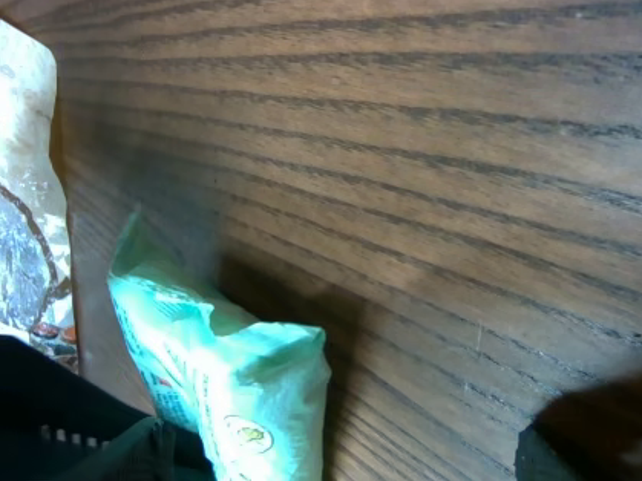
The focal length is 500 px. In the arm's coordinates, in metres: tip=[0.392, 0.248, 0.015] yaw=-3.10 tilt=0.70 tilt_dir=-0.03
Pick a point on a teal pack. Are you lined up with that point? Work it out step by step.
Teal pack: pixel (233, 368)
Spot straight below the gripper: (425, 389)
Error right in the picture ≈ -0.033 m
Error up in the picture ≈ 0.005 m
Picture right, in the arm's axes = (cos(yaw), sin(yaw)) = (cos(-3.10), sin(-3.10)) = (-0.999, -0.042)
Picture up, in the arm's axes = (-sin(yaw), cos(yaw)) = (0.042, -0.999)
Move = error right × picture right + error up × picture up = -0.033 × (-0.999, -0.042) + 0.005 × (0.042, -0.999) = (0.033, -0.004) m
New position = tip + move = (0.392, 0.248) + (0.033, -0.004) = (0.425, 0.244) m
Length of the move = √(0.033² + (-0.004)²) = 0.033 m
Lined up (within 0.02 m)? 0.033 ≥ 0.02, so no
